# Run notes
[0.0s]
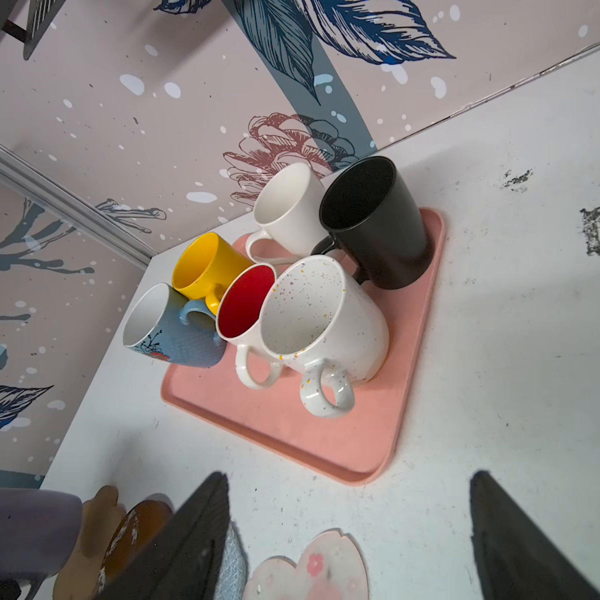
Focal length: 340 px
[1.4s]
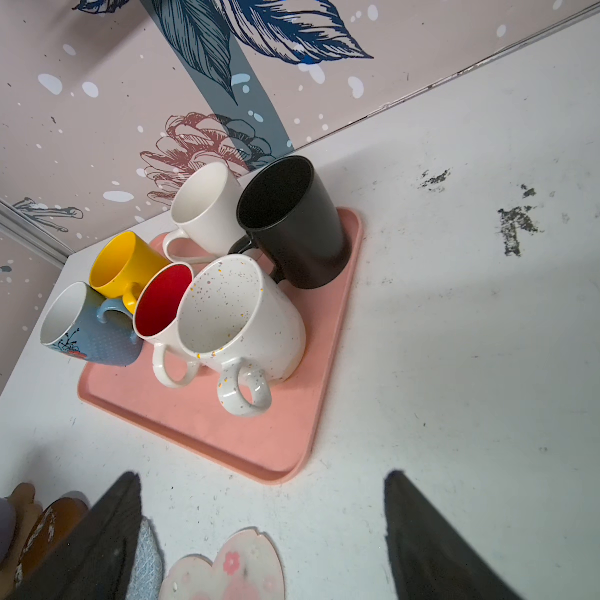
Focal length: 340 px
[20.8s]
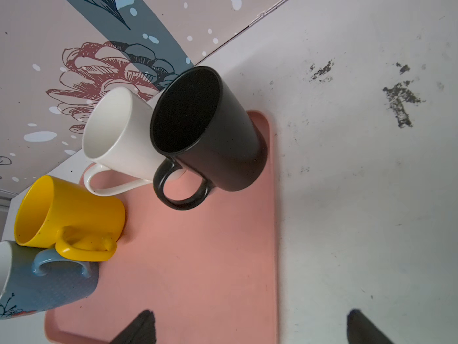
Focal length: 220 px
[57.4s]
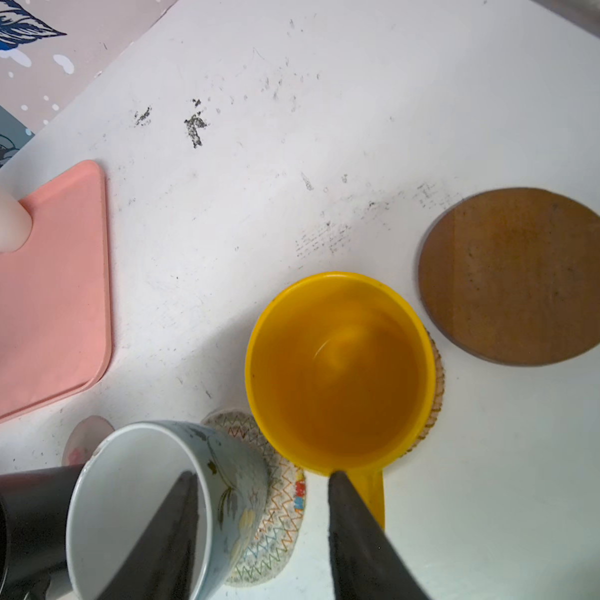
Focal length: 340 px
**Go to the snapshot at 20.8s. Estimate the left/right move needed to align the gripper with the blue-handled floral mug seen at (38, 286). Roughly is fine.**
left 24 cm

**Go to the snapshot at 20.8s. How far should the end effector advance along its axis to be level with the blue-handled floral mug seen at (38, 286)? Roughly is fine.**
12 cm

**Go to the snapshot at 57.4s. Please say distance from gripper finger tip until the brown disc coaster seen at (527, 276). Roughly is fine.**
21 cm

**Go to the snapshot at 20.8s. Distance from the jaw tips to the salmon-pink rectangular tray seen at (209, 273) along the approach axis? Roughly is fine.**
12 cm

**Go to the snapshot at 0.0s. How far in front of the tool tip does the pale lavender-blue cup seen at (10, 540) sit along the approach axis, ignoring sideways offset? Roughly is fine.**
14 cm

